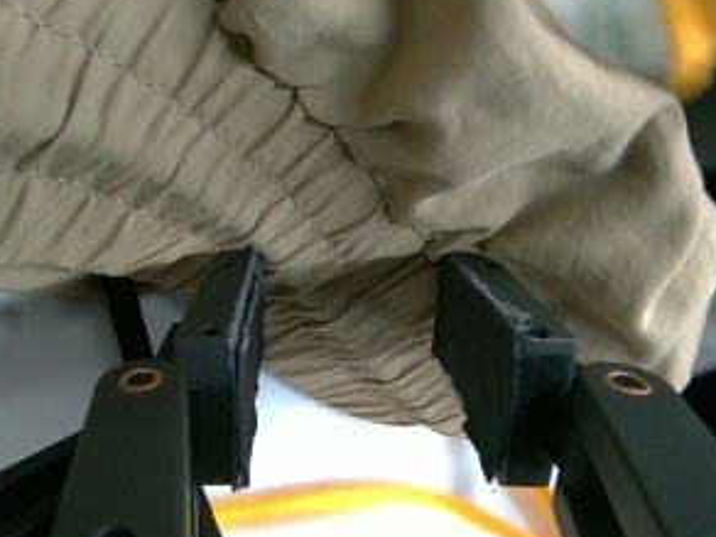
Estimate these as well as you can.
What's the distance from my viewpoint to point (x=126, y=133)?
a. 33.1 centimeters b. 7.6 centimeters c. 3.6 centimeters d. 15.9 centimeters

b

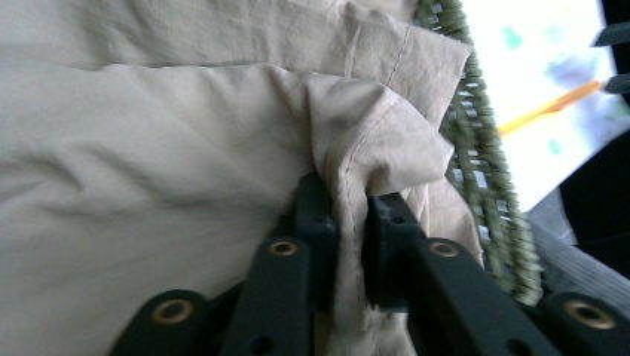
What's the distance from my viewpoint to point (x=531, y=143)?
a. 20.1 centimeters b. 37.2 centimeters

b

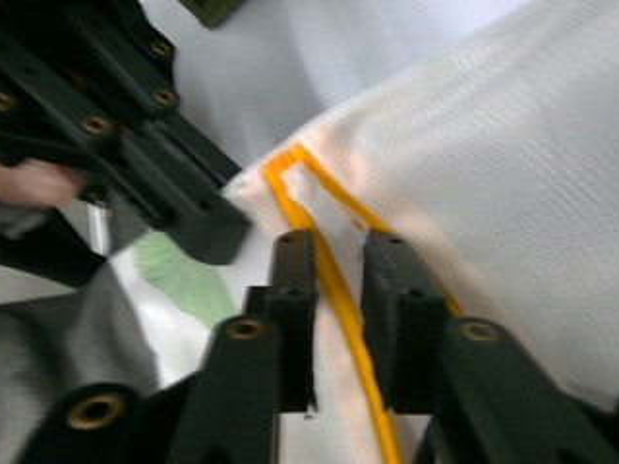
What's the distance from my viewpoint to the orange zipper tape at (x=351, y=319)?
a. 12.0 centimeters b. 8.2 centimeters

a

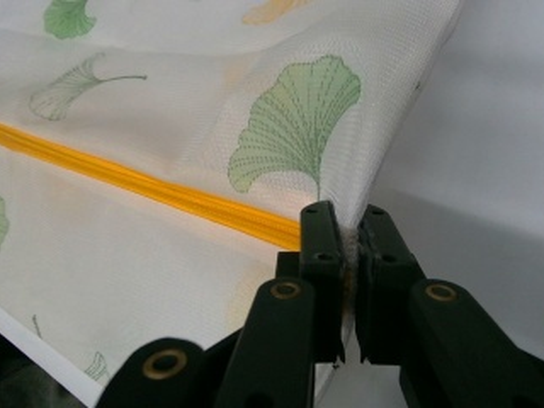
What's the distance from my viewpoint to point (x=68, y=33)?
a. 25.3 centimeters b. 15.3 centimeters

a

